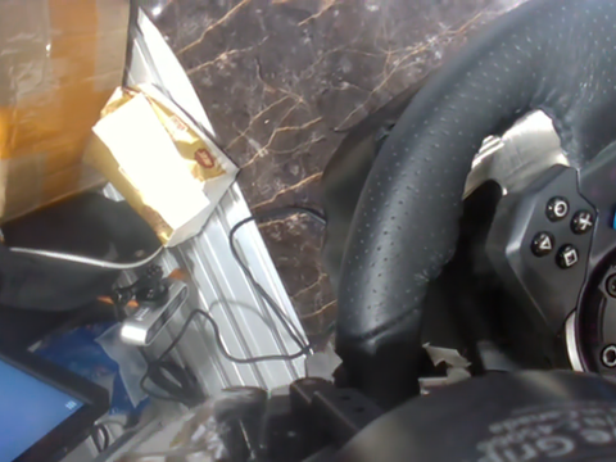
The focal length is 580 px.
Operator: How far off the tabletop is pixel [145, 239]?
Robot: Approx. 0.049 meters.
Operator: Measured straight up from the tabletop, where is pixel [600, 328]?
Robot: Approx. 0.190 meters.
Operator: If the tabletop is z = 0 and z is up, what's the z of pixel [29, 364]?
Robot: Approx. 0.177 meters.
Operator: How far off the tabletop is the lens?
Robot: Approx. 0.424 meters.
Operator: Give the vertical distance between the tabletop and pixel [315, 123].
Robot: Approx. 0.000 meters.
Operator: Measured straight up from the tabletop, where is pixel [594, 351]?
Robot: Approx. 0.194 meters.
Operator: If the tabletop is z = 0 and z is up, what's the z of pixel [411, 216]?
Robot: Approx. 0.245 meters.
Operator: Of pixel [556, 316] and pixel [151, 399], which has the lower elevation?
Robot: Pixel [151, 399].
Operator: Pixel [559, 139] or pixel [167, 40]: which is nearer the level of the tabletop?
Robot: Pixel [167, 40].
